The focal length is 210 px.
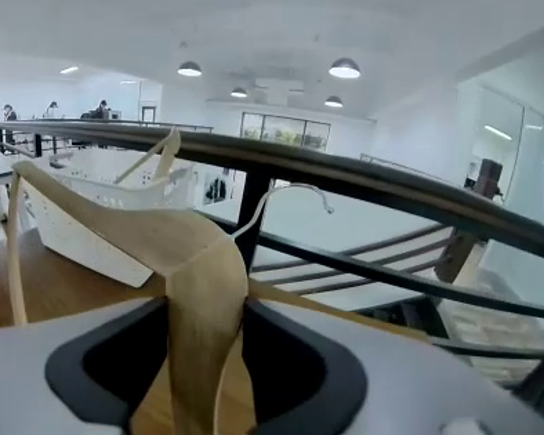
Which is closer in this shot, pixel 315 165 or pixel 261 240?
pixel 315 165

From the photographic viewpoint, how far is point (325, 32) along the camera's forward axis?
3.41 metres

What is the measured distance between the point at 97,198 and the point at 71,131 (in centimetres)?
71.1

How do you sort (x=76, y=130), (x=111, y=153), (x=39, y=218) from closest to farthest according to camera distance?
(x=39, y=218)
(x=111, y=153)
(x=76, y=130)

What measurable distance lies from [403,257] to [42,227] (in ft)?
7.91

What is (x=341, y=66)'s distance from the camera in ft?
9.51

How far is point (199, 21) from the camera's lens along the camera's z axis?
3116 mm

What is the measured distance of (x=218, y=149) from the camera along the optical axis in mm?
462

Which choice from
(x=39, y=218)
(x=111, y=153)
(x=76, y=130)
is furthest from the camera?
(x=76, y=130)

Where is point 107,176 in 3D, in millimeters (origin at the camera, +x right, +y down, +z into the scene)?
(-471, -116, 474)

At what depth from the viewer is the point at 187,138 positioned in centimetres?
47.2

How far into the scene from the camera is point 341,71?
2.99 metres

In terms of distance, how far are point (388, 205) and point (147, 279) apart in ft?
1.69

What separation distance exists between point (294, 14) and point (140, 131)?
436.0 cm

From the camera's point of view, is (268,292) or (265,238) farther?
(265,238)

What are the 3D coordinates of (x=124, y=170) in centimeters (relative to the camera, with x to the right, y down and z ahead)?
(-40.1, -12.8, 47.4)

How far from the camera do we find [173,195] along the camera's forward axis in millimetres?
385

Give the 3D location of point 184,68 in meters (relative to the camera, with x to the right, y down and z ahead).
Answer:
(-1.594, -2.996, 3.314)

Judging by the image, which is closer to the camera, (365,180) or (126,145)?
(365,180)

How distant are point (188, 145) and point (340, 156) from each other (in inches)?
13.94

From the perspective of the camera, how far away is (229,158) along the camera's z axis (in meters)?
0.47

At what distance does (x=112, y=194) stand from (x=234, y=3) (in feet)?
14.83

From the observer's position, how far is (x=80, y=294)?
26.9cm
